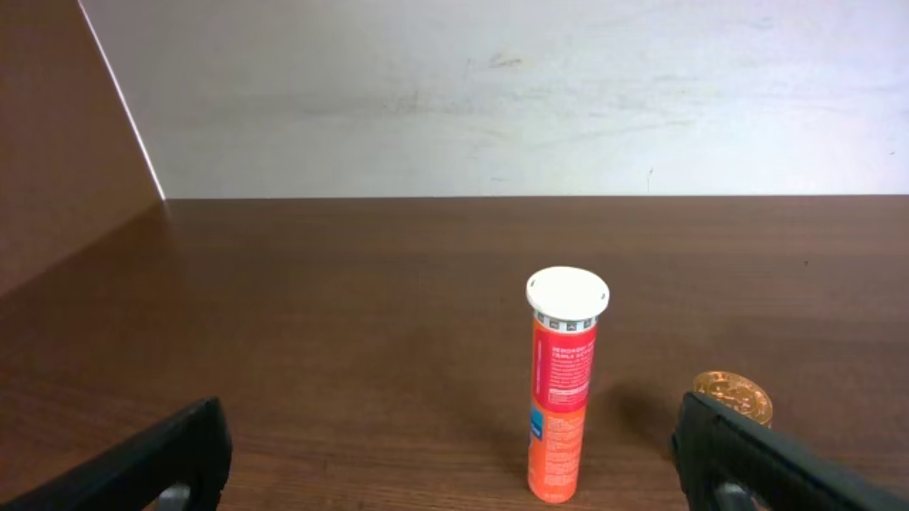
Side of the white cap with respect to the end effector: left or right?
Right, that's it.
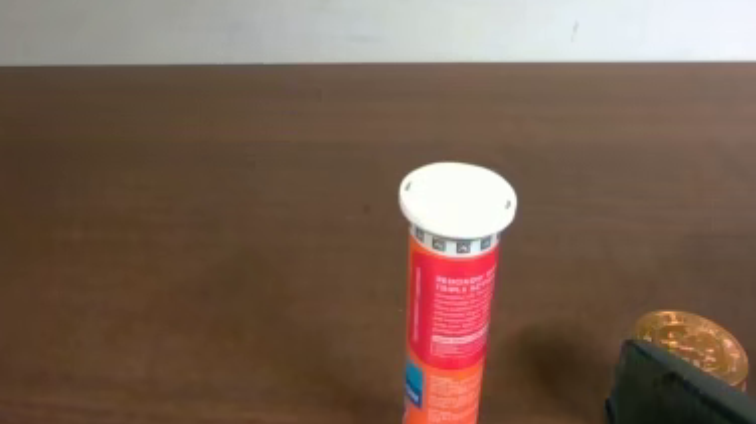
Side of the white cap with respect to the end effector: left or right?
Right, that's it.
